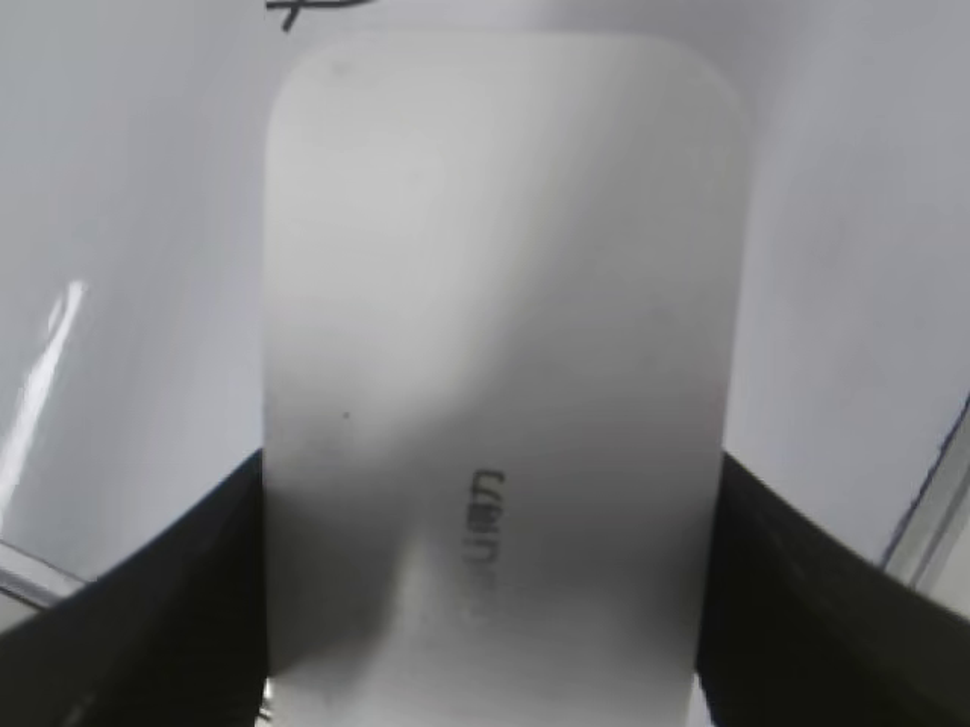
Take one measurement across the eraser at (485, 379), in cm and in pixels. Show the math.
Actual span: about 6.0 cm
Edge pixels: (265, 379), (728, 379)
Apparent span = 728 - 265 = 463 px
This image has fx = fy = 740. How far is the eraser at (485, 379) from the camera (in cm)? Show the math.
Depth = focal length * actual span / apparent span = 740 * 6.0 / 463 = 9.6 cm
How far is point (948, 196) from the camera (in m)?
0.274
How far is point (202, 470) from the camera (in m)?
0.310
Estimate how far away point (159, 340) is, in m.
0.307
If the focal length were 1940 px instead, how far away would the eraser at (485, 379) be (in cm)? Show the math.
Depth = focal length * actual span / apparent span = 1940 * 6.0 / 463 = 25.1 cm
